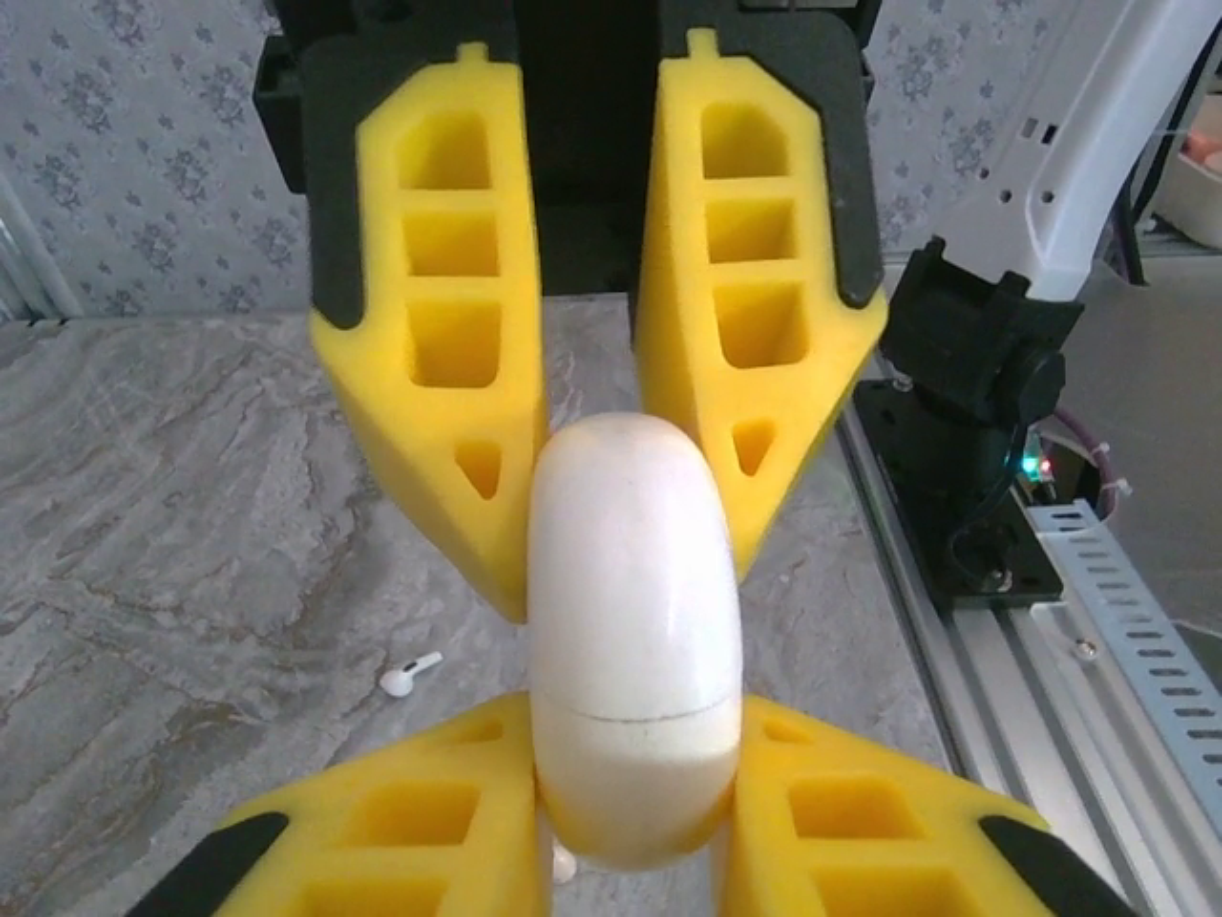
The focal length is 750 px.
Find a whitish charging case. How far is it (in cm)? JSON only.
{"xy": [632, 631], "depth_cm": 6.3}
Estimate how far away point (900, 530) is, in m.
0.446
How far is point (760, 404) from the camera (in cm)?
8.6
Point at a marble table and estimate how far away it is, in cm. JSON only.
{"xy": [172, 535], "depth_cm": 46.0}
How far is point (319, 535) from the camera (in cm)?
45.6
